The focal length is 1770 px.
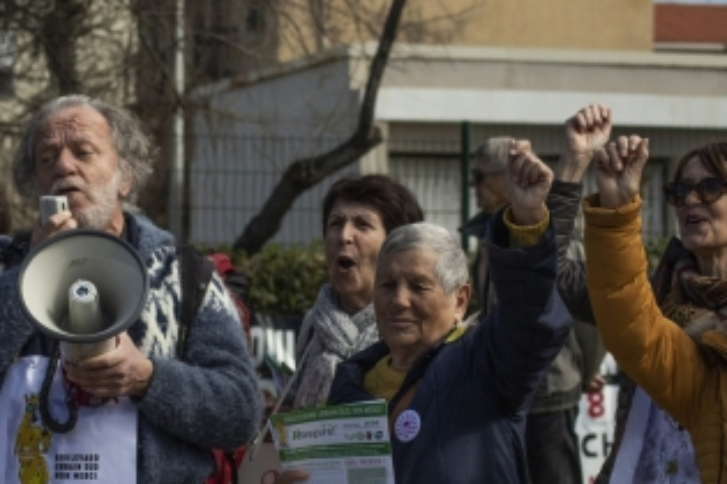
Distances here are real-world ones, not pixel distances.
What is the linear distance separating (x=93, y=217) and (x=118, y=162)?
18 cm

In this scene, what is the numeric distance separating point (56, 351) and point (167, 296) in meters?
0.29

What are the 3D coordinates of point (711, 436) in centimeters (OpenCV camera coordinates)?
(83, 46, 426)

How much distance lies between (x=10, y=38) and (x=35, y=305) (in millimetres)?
10332

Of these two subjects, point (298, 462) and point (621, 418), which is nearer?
point (298, 462)

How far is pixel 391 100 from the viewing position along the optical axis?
79.7 feet

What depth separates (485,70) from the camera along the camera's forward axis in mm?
25549

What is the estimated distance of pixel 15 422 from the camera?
3864 mm

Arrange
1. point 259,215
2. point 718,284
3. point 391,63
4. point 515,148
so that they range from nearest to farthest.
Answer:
point 515,148
point 718,284
point 259,215
point 391,63

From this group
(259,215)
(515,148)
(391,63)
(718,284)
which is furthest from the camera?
(391,63)

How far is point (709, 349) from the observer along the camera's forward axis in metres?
4.32

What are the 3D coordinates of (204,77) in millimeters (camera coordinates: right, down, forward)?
(-1553, -1611, 17271)

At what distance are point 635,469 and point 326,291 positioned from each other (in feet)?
3.82

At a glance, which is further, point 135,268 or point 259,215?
point 259,215

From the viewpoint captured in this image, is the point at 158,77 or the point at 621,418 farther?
the point at 158,77

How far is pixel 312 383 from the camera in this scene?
16.8ft

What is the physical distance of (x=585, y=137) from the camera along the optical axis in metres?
3.86

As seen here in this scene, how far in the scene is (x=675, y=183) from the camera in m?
5.03

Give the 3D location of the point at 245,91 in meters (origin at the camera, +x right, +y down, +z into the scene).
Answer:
(-1.59, -2.05, 23.99)

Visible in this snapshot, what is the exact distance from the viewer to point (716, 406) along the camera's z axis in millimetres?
4278

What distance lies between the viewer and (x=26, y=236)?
4133 millimetres

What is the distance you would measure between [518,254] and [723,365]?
797 millimetres

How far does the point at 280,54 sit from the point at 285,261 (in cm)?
480
